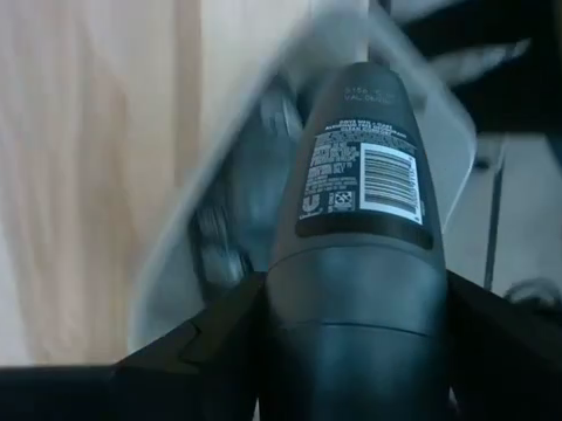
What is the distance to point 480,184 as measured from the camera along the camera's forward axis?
165.8 centimetres

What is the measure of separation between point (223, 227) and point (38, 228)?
0.311 ft

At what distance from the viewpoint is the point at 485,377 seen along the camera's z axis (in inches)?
2.83

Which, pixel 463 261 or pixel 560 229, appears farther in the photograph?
pixel 560 229

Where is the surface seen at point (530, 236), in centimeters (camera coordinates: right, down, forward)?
(127.6, 13.5, 180.9)

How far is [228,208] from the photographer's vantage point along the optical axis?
0.194 metres

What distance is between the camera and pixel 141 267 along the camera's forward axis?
0.229m

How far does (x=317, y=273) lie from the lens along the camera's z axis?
79 millimetres

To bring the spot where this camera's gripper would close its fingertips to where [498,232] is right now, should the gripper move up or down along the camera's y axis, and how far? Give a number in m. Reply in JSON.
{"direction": "down", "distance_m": 0.083}

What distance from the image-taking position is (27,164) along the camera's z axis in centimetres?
19.9

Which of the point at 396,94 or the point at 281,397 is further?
the point at 396,94

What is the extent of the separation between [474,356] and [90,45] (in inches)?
8.73

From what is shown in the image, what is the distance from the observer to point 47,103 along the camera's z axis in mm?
200

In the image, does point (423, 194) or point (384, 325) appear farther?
point (423, 194)

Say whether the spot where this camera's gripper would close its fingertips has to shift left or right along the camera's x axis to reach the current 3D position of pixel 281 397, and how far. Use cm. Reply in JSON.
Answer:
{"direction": "left", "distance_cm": 2.1}

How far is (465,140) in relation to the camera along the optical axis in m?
0.227

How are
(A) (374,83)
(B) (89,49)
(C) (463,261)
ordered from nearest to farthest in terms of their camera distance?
(A) (374,83) → (B) (89,49) → (C) (463,261)

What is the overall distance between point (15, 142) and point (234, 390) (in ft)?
0.604

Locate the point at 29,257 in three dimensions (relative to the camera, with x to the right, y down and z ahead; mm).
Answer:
(-127, 24, 205)

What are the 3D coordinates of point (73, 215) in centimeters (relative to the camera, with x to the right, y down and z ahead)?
(-10.9, 0.3, 21.1)

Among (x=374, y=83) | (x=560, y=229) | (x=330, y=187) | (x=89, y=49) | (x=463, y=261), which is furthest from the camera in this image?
(x=560, y=229)

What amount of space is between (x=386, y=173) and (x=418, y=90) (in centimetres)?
14.8

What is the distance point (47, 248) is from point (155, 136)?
81 millimetres

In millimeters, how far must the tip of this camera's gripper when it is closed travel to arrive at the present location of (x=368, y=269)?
32

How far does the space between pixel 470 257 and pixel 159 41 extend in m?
1.806

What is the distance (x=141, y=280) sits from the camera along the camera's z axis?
23.0 cm

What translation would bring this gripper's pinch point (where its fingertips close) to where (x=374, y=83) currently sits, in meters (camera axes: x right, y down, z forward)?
(0.008, -0.059, 0.006)
